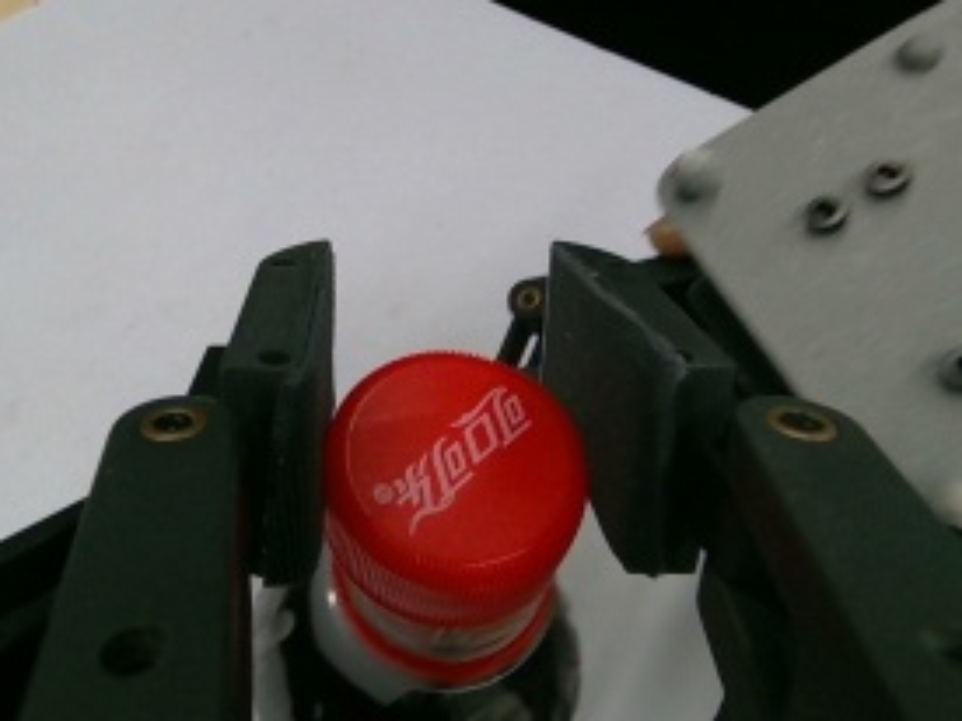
Edge to edge, how wide is the red screw cap in metres?
Answer:
about 0.030m
